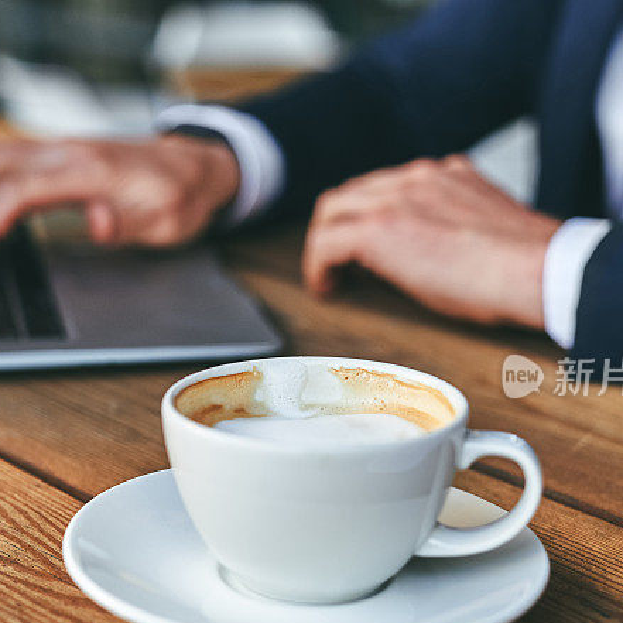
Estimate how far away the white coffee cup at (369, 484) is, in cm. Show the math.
Edges: (170, 470), (542, 470)
True size ≈ 12.7 cm
Size in pixels = 542 - 170 = 372 px
Focal length ≈ 980 px
Distance = focal length × true size / size in pixels = 980 × 12.7 / 372 = 33.5 cm
